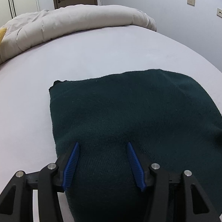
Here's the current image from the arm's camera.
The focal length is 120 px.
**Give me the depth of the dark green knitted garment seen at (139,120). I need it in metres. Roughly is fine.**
The dark green knitted garment seen at (139,120) sits about 0.12 m away.

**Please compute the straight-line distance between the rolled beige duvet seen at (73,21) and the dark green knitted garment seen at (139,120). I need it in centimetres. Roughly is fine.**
approx 51 cm

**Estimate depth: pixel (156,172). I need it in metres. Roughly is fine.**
About 0.07 m.

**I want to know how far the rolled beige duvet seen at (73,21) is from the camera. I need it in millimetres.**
Roughly 376 mm.

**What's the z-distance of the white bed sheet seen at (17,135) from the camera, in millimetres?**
I'd estimate 138 mm.

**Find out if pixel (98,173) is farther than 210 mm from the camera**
no

